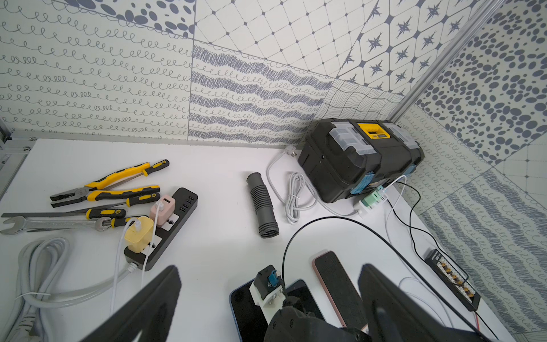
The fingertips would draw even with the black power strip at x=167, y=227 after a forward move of 0.224 metres.
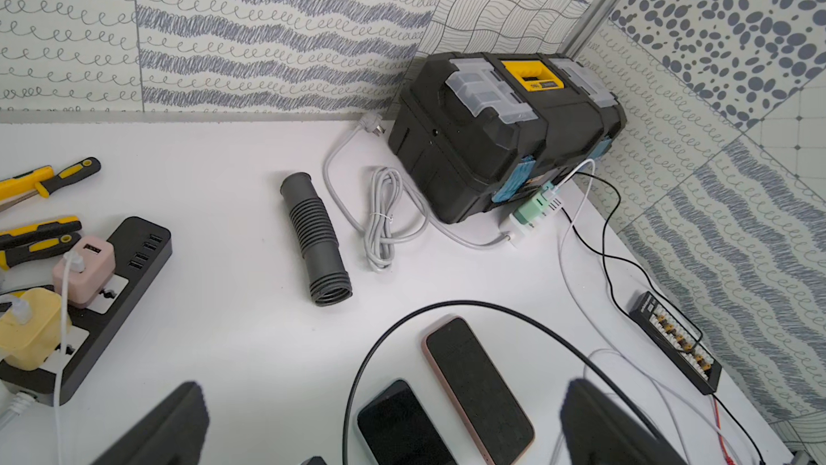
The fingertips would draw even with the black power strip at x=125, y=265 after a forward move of 0.235 metres.
